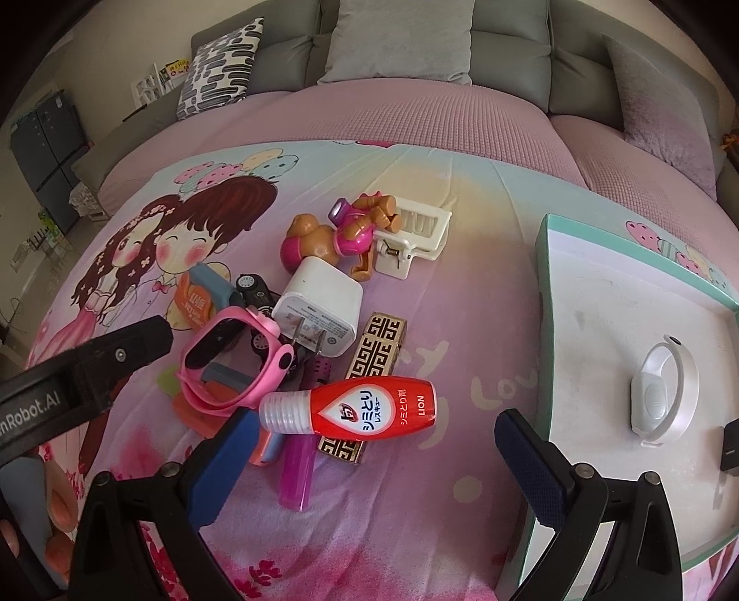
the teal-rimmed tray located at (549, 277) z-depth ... 134 mm
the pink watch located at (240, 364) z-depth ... 160 mm
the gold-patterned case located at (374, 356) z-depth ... 144 mm
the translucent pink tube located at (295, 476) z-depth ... 115 mm
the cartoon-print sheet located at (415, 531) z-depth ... 108 mm
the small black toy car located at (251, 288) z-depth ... 153 mm
